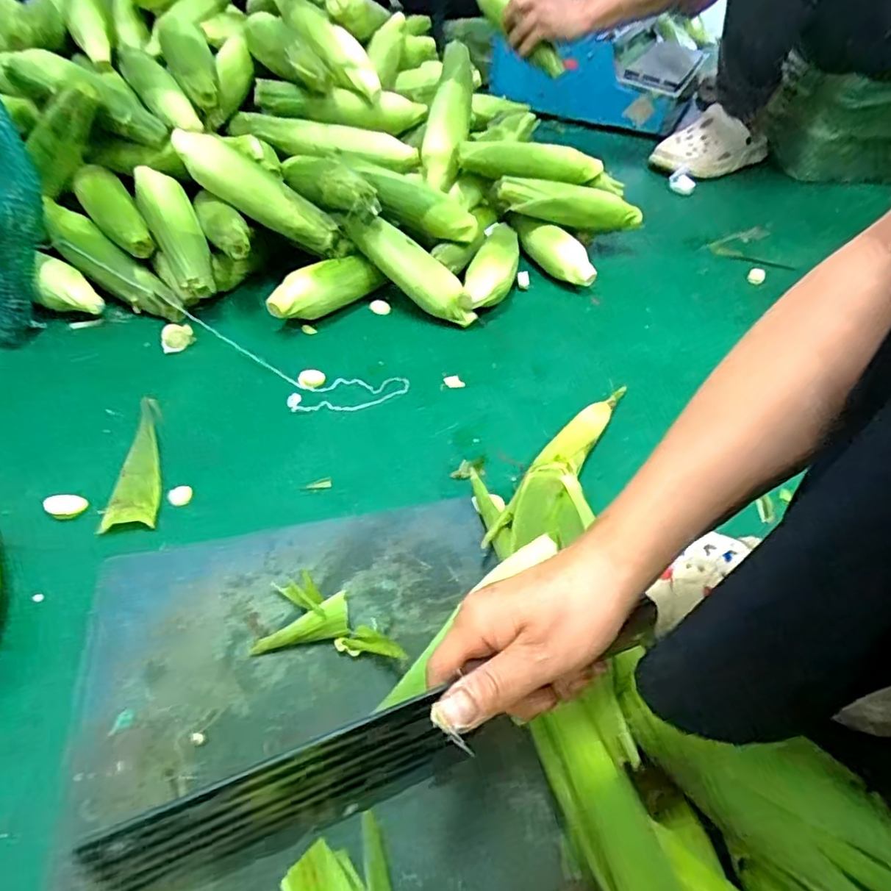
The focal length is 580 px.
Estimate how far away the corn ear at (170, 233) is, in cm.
72.4
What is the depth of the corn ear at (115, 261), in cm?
72.9
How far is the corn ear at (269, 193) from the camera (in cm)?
73.4
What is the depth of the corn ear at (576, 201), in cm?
86.9
